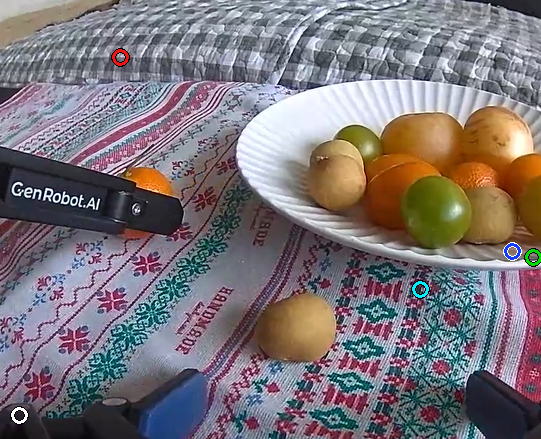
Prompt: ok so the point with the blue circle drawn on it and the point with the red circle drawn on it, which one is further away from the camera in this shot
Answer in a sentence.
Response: I'd go with the point with the red circle drawn on it.

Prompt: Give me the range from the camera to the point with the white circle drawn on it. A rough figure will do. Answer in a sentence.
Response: It's 75 mm away.

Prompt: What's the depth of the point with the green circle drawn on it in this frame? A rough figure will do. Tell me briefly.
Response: Around 142 mm.

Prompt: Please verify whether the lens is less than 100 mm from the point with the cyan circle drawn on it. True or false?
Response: false

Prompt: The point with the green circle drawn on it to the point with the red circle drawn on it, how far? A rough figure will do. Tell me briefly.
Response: Somewhere around 482 mm.

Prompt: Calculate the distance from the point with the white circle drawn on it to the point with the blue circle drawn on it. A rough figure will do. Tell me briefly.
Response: Looks like 173 mm.

